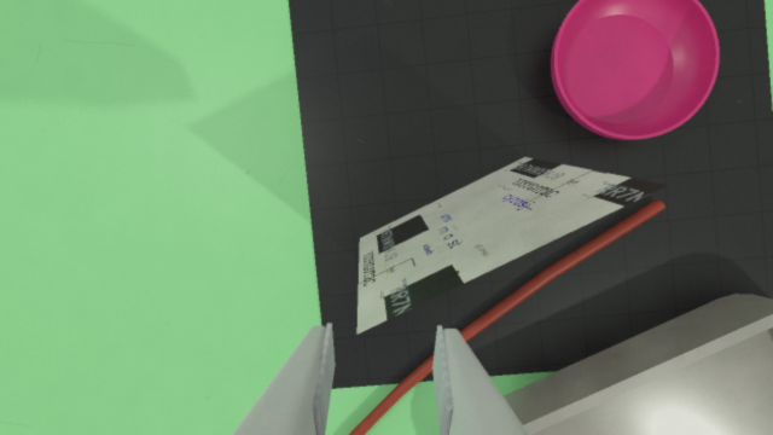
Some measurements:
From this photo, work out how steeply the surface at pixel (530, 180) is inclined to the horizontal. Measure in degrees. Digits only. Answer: 78
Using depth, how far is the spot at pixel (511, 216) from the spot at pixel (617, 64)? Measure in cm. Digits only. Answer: 14.0
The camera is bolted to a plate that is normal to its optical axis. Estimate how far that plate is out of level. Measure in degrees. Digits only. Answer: 3
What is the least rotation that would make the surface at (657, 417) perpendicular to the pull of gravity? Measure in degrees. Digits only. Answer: 0
